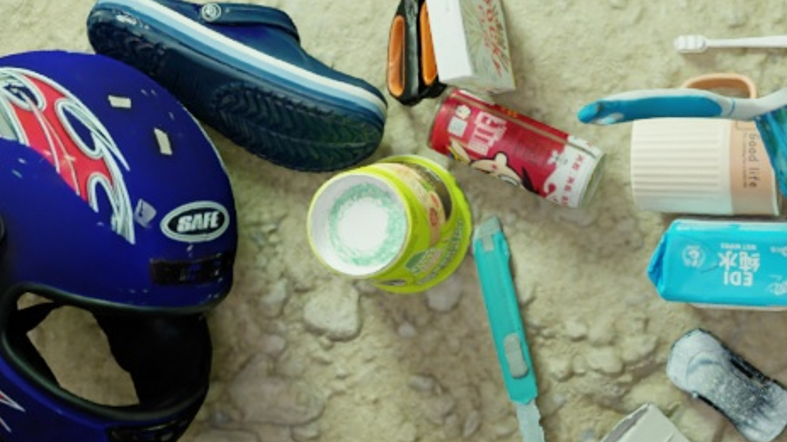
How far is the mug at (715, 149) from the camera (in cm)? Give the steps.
Opposite edges: (629, 168), (774, 169)
Real span ≈ 10.9 cm
Span in the image = √((774 − 629)² + (169 − 168)²) = 145 px
Focal length ≈ 1560 px
Distance from the camera = focal length × real span / span in the image = 1560 × 10.9 / 145 = 117.3 cm
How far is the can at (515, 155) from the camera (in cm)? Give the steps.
Opposite edges: (434, 114), (592, 181)
Real span ≈ 13.3 cm
Span in the image = √((592 − 434)² + (181 − 114)²) = 172 px
Distance from the camera = focal length × real span / span in the image = 1560 × 13.3 / 172 = 120.6 cm
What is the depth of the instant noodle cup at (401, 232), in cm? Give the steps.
Opposite edges: (306, 227), (474, 227)
Real span ≈ 12.9 cm
Span in the image = 474 − 306 = 168 px
Distance from the camera = focal length × real span / span in the image = 1560 × 12.9 / 168 = 119.8 cm
